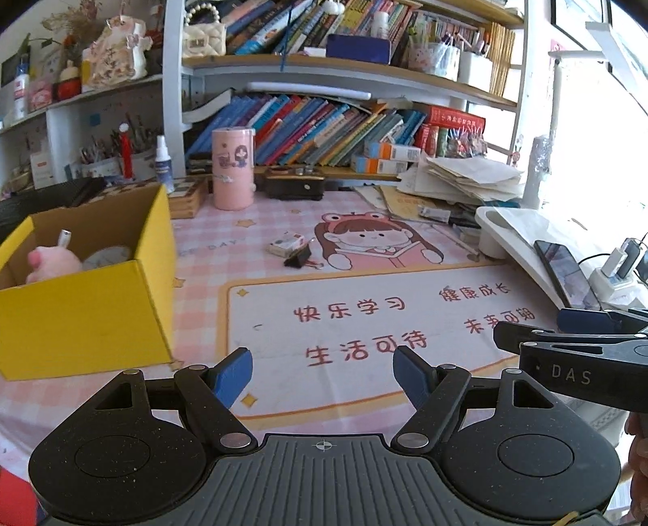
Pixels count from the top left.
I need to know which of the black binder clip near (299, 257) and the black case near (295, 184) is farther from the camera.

the black case

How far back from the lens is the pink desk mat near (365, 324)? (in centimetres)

32.6 centimetres

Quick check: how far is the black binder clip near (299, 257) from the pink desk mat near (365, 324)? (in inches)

5.3 inches

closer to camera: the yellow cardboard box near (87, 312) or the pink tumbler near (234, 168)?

the yellow cardboard box

